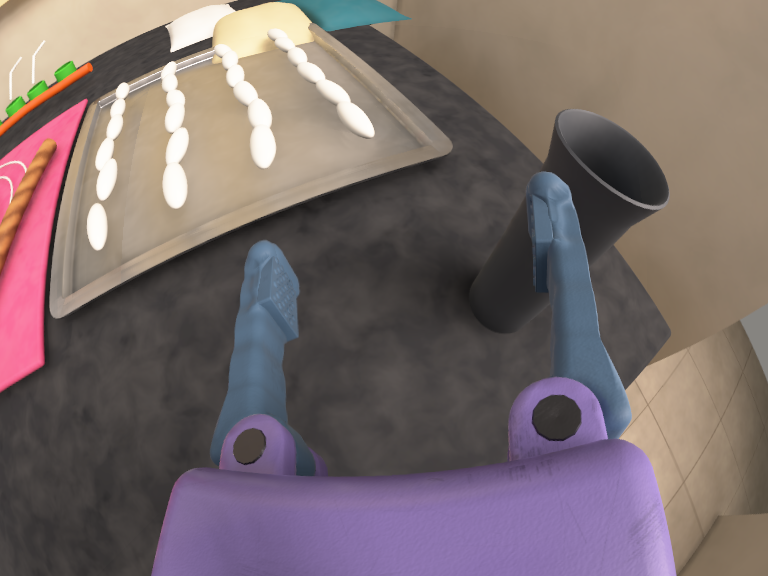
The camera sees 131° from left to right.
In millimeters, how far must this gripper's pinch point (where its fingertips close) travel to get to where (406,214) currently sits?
279

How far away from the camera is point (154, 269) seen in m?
0.35

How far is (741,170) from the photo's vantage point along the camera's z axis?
0.48 m

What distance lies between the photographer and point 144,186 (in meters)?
0.40

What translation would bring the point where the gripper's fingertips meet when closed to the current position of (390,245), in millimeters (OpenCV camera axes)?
(0, -26, 247)

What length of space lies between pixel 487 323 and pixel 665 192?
0.22 m

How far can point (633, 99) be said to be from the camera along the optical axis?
711 mm

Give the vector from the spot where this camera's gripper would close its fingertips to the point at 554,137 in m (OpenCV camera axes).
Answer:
(0.094, -0.067, 0.034)

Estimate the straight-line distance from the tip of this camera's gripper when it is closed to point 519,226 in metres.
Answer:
0.14

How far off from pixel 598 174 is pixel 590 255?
7.0cm

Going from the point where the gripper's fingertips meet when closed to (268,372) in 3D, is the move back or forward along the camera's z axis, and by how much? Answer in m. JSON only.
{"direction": "back", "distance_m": 0.041}

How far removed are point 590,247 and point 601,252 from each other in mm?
16

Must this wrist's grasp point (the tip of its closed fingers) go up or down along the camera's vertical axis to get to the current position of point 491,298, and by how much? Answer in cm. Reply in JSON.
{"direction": "down", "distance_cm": 3.2}

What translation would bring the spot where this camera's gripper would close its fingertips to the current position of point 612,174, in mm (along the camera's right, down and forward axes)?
(164, -63, 67)

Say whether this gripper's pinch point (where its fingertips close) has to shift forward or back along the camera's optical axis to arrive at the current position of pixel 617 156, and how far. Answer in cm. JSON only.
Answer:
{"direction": "forward", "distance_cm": 5.7}

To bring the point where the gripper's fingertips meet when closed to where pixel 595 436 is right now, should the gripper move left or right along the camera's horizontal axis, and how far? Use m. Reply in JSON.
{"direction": "right", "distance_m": 0.029}

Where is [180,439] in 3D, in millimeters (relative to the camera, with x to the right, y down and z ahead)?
(-201, 150, 265)

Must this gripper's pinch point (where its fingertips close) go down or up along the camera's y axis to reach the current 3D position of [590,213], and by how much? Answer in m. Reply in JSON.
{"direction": "up", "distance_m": 0.021}

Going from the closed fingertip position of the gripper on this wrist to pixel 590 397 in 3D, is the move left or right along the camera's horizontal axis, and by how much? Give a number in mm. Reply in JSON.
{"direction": "right", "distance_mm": 31}

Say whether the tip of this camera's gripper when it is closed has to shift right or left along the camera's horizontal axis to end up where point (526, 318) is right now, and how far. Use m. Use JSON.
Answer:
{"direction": "right", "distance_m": 0.130}
